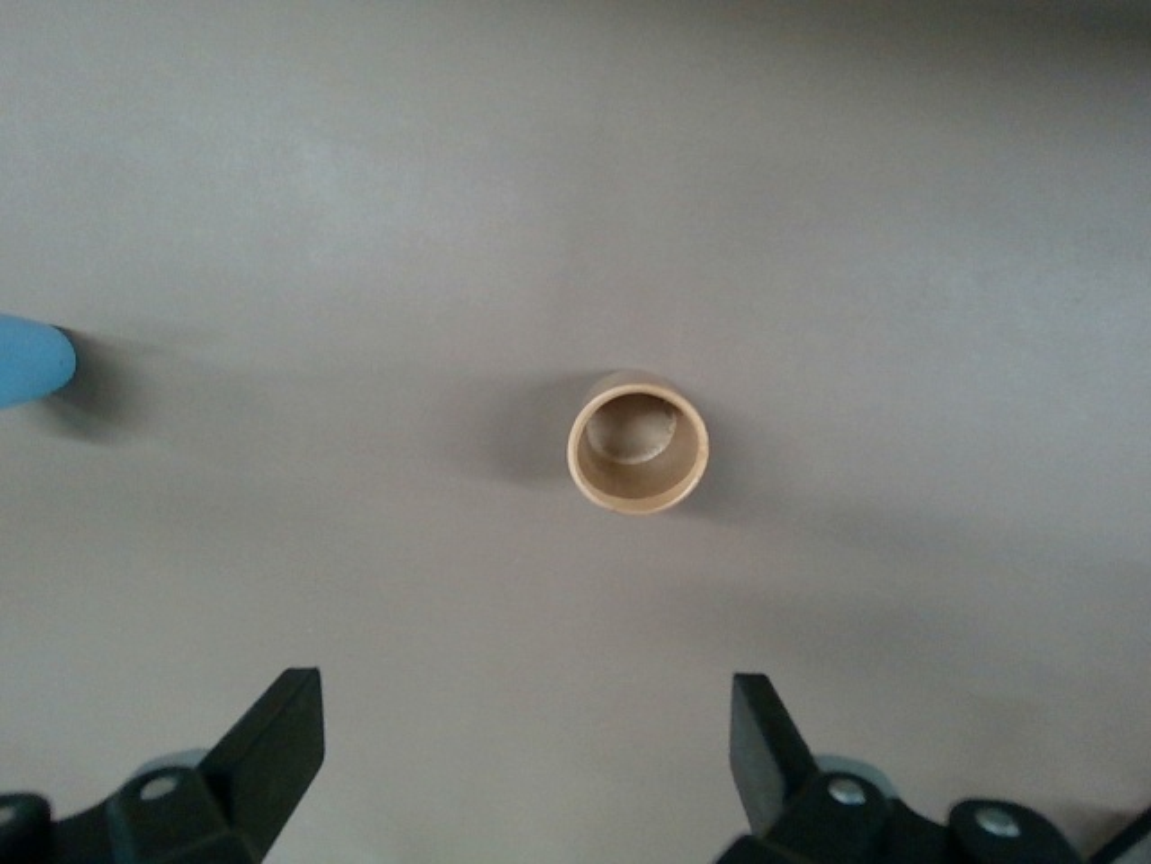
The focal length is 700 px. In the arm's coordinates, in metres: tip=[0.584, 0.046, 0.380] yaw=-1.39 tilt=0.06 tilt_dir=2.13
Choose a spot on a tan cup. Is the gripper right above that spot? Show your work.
Tan cup: at (637, 441)
Going straight down, the gripper lands at: (581, 476)
Offset right in the picture ≈ 0.037 m
Offset up in the picture ≈ 0.004 m
Picture right, in the arm's axes = (cos(yaw), sin(yaw)) = (cos(-1.39), sin(-1.39)) = (0.180, -0.984)
Picture up, in the arm's axes = (-sin(yaw), cos(yaw)) = (0.984, 0.180)
Move = offset right · picture right + offset up · picture up = 0.037 · (0.180, -0.984) + 0.004 · (0.984, 0.180) = (0.011, -0.036) m
New position = tip + move = (0.584, 0.046) + (0.011, -0.036) = (0.595, 0.010) m
Distance to move = √(0.011² + (-0.036)²) = 0.038 m
Lined up (within 0.02 m)? 0.038 ≥ 0.02, so no
